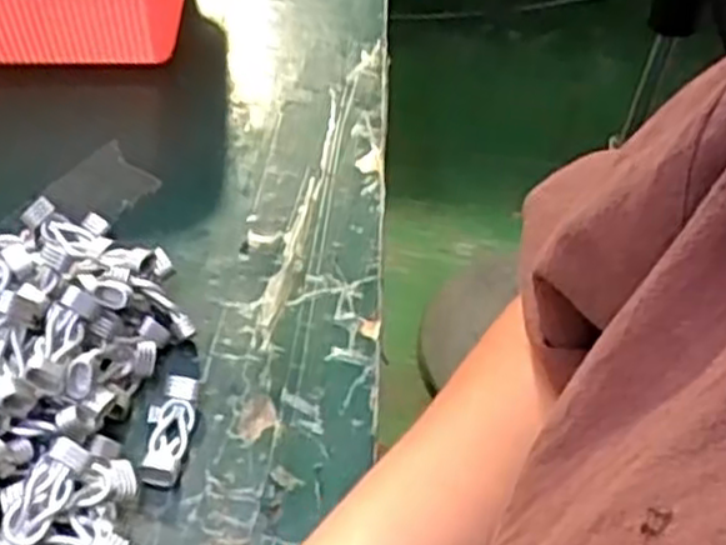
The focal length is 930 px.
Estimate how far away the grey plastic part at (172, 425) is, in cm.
36.3
